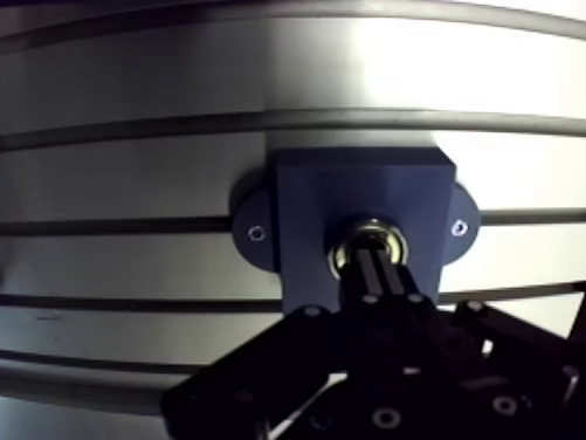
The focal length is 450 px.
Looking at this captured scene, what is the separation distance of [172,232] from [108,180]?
0.041 metres

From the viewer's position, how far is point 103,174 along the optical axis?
0.203m

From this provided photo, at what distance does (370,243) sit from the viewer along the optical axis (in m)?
0.182

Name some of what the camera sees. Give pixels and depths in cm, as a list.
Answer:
- bearing (346, 246): 18.4 cm
- dark housing (325, 193): 18.2 cm

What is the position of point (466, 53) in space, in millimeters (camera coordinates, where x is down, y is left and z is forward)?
(-74, -76, 178)

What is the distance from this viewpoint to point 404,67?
0.597ft

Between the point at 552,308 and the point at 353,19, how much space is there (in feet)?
0.677

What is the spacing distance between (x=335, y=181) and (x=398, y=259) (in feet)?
0.141

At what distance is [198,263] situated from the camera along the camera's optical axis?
226 millimetres

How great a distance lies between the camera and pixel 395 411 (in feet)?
0.268

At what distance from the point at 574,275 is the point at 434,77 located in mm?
152

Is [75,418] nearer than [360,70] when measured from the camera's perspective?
No

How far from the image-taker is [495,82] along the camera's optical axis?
18.3 cm

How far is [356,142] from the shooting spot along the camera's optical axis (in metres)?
0.197

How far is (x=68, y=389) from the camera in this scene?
27.0 cm

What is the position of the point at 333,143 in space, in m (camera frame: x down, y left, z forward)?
(-0.034, -0.018, 0.198)

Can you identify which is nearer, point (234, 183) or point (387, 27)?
point (387, 27)
